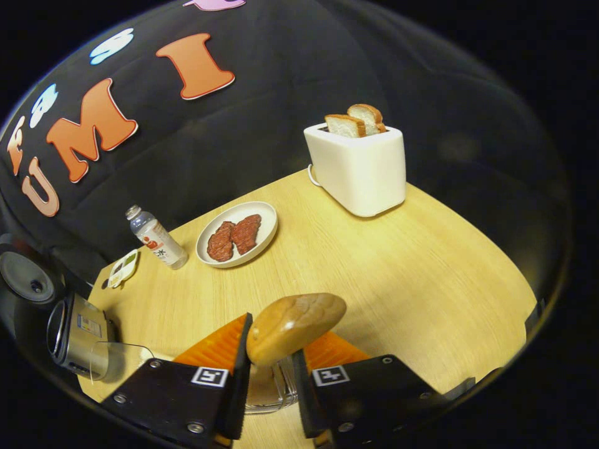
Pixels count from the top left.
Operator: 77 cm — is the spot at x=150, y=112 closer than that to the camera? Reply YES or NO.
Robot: YES.
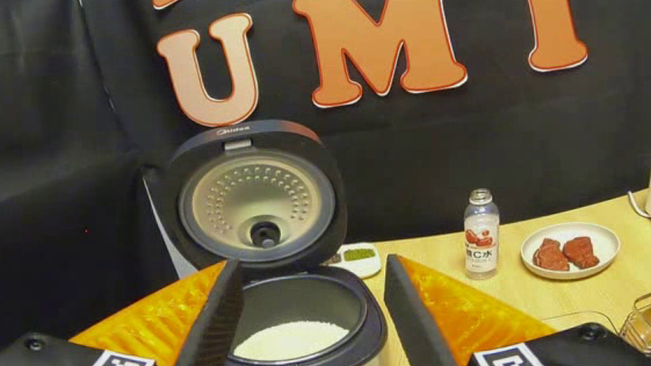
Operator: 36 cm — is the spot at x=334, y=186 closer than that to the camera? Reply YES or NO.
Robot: NO.
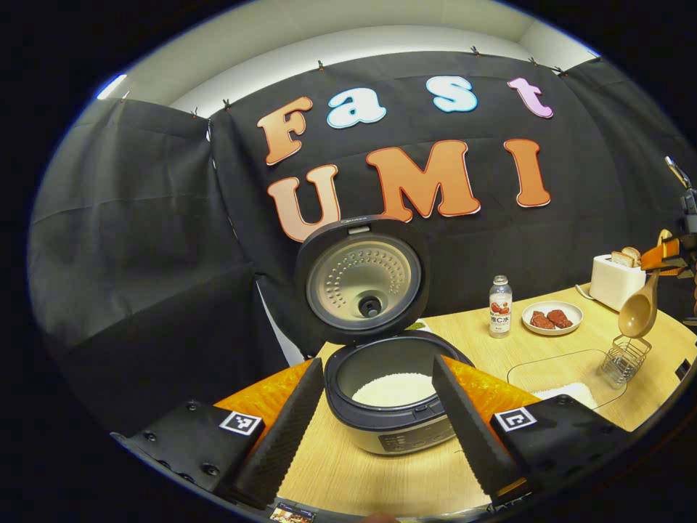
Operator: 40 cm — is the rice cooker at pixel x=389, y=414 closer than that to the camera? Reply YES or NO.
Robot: YES.
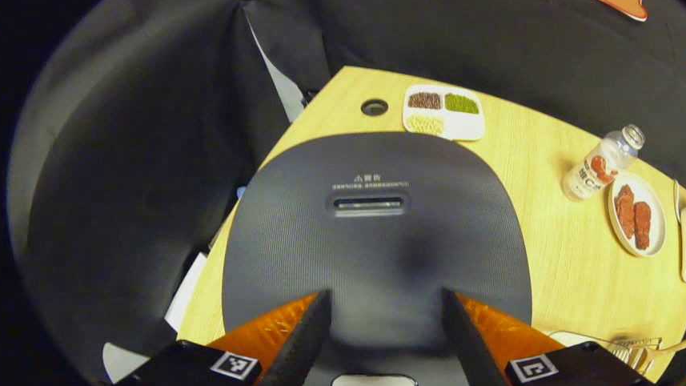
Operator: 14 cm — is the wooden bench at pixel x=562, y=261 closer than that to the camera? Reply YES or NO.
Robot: NO.
